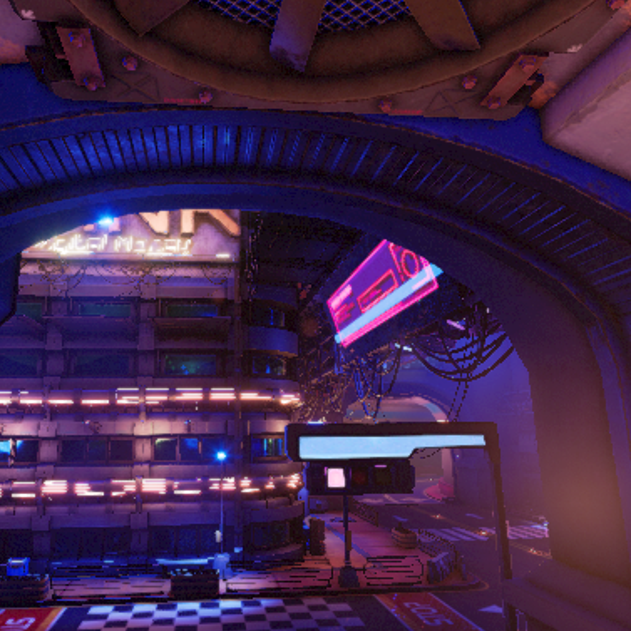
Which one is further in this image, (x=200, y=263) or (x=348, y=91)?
(x=200, y=263)

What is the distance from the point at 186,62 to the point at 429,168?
4.33 m

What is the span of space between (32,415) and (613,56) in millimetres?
29216

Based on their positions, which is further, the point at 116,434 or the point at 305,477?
the point at 116,434

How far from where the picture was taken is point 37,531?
86.4 feet

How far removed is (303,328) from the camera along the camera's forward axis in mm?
39832

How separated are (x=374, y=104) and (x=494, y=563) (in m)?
31.4

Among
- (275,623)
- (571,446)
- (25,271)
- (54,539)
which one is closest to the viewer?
(571,446)

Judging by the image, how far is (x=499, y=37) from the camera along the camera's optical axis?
5.68 m

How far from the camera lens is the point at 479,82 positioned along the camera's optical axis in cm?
601

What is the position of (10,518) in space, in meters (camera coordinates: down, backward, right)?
(10.44, -26.14, -15.80)

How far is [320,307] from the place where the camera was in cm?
3366

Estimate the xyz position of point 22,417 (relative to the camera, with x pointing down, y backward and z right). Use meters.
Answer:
(5.47, -27.18, -15.80)

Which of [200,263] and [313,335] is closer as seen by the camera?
[200,263]

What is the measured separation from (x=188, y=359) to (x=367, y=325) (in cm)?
1135

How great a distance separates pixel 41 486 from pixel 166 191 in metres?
23.2

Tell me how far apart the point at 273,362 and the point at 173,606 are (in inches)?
552

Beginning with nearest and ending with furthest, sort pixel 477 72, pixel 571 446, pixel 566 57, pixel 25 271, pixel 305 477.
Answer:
pixel 477 72, pixel 566 57, pixel 571 446, pixel 305 477, pixel 25 271

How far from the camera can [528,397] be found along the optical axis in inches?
1991

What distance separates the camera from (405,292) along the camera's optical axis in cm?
2011

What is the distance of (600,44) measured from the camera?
6.59 meters

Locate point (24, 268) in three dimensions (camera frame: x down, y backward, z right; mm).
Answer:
(-2665, -28602, -16577)

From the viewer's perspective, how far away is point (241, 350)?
30163 mm
